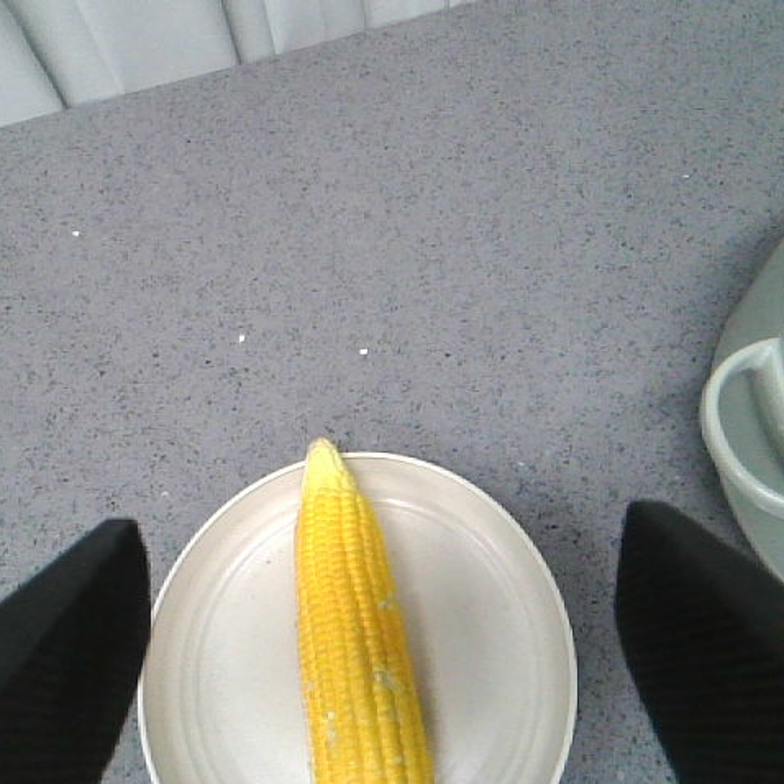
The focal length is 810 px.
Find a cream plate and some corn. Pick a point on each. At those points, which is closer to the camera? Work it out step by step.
Cream plate: at (489, 630), depth ≈ 38.5 cm
Corn: at (358, 676), depth ≈ 34.1 cm
Depths: 34.1 < 38.5
Closer to the camera: corn
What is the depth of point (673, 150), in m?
0.51
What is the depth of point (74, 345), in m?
0.49
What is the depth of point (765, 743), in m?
0.08
